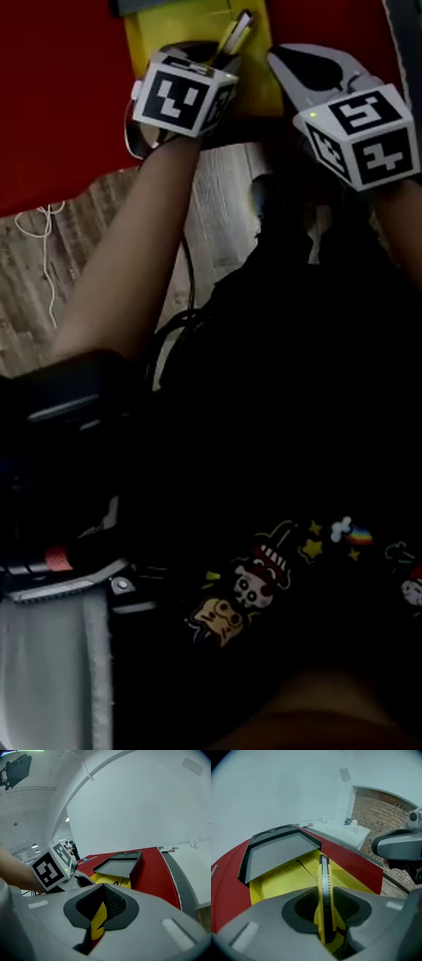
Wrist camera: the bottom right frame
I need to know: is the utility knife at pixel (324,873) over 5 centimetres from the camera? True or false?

true

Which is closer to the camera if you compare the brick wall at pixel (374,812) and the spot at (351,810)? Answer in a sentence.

In this photo, of the brick wall at pixel (374,812) and the spot at (351,810), the one closer to the camera is the brick wall at pixel (374,812).

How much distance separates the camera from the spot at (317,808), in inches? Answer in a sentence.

From the lens, the spot at (317,808) is about 26.9 inches away.

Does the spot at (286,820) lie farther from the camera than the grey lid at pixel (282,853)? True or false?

true

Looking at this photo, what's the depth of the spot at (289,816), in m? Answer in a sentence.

The distance from the camera to the spot at (289,816) is 0.551 metres.

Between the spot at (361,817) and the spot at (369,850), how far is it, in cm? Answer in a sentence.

The spot at (369,850) and the spot at (361,817) sit about 68.7 centimetres from each other.

